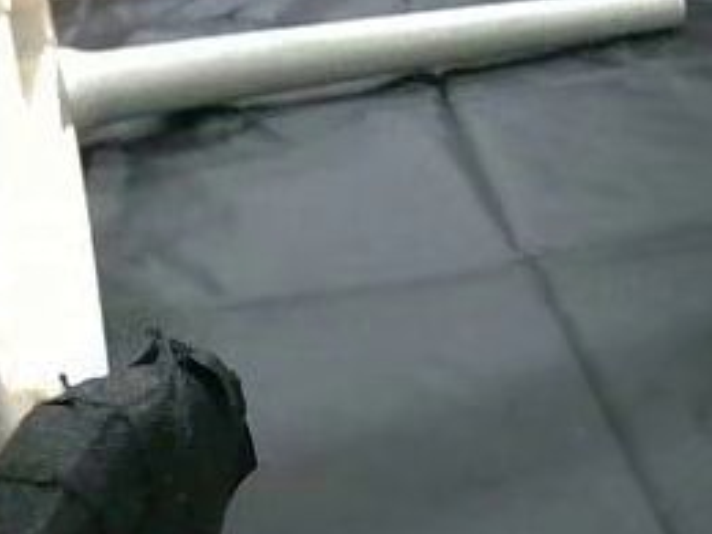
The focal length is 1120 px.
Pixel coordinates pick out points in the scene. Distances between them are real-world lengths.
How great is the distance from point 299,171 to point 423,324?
165 millimetres

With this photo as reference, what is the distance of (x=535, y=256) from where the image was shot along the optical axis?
436 millimetres

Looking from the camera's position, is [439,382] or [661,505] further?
[439,382]

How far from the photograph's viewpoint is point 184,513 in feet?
0.305

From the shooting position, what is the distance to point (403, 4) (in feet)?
2.477

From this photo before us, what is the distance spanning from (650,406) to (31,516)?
0.940 ft

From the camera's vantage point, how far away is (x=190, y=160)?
0.577 meters

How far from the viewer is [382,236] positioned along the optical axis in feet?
1.544

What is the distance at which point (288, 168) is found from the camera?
550mm

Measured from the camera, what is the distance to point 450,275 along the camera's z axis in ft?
1.419

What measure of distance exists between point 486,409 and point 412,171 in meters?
0.200

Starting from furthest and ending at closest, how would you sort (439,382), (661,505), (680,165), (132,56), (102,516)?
(132,56), (680,165), (439,382), (661,505), (102,516)

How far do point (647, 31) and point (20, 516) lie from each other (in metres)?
0.641

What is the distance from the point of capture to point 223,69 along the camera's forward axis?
616 mm

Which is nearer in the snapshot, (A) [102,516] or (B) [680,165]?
(A) [102,516]

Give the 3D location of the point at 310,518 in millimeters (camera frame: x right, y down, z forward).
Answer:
(-12, 71, 316)

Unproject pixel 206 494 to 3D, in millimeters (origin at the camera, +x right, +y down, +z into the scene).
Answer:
(-13, 20, 98)

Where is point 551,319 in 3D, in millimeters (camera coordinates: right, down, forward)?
(71, 19, 392)

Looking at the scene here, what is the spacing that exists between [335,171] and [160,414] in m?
0.454

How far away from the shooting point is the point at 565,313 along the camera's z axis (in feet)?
1.294

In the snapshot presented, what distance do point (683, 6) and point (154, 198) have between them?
1.136ft

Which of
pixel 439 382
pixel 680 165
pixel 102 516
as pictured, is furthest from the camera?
pixel 680 165
